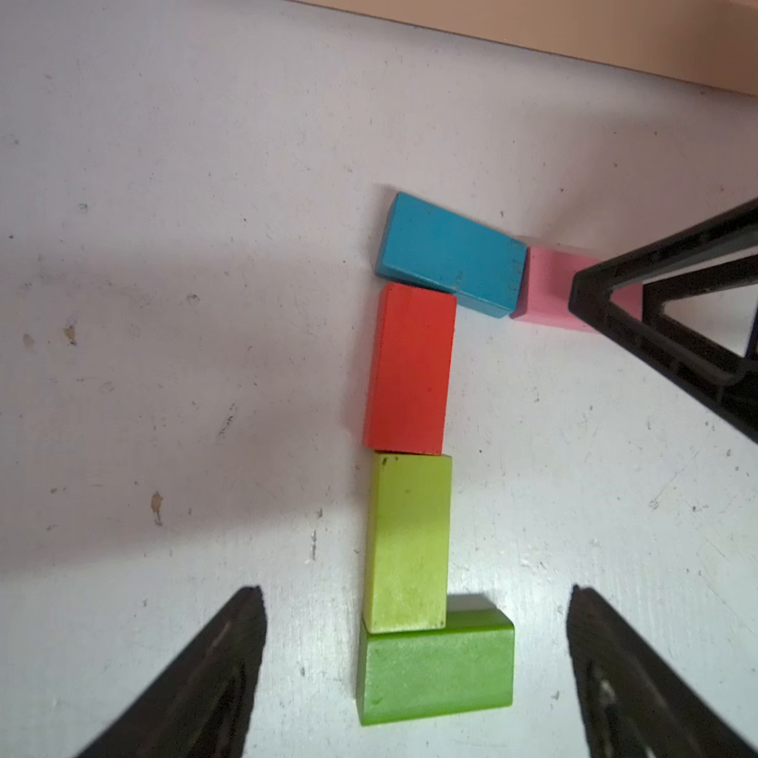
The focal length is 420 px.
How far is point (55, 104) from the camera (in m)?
0.145
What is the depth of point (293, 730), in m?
0.154
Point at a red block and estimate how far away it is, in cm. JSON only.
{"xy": [407, 366], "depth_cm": 16.0}
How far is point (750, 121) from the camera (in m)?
0.240
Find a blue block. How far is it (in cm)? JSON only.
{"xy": [450, 254], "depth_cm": 16.8}
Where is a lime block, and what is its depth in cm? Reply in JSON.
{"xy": [407, 542], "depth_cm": 15.6}
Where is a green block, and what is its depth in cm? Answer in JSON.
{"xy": [434, 666], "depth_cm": 15.6}
